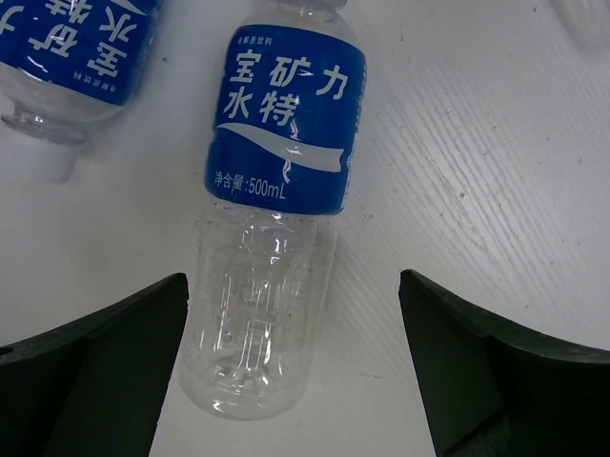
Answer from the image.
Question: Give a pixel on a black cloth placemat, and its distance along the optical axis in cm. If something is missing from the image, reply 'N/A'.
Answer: N/A

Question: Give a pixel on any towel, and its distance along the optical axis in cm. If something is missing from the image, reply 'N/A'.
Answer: N/A

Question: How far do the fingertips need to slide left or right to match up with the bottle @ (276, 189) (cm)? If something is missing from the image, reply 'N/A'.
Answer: 0.6 centimetres left

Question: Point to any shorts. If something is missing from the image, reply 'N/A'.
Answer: N/A

